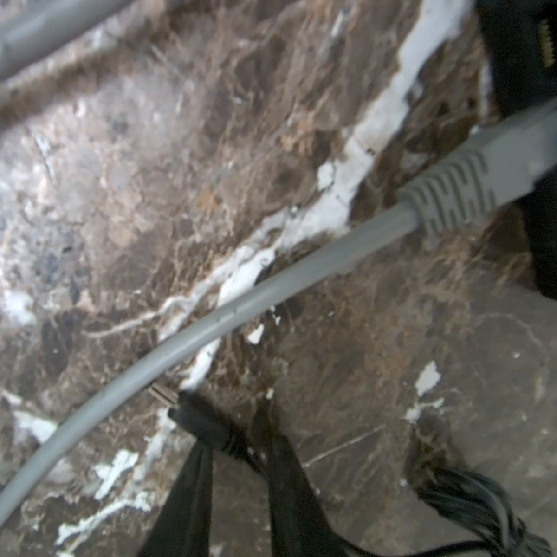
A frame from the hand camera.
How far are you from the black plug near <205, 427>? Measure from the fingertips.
1.4cm.
